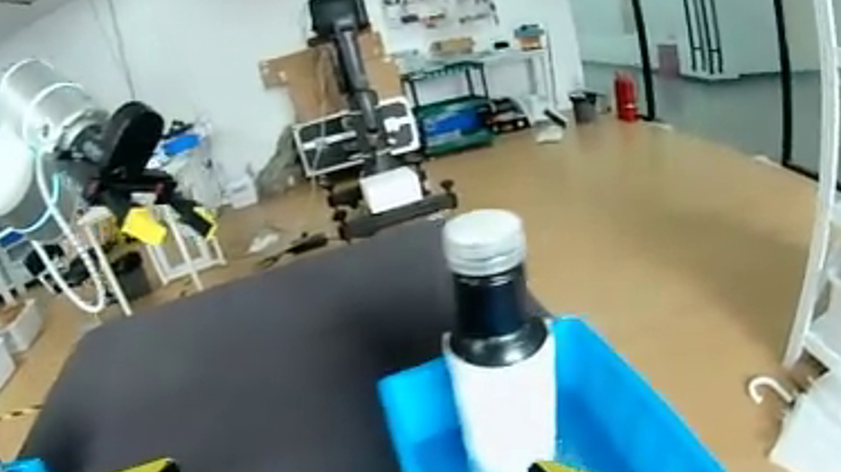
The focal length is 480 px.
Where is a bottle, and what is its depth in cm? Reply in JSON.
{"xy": [502, 345], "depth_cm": 25.6}
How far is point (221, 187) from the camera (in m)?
4.065
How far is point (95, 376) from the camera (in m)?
0.600
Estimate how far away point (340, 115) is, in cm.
351.2
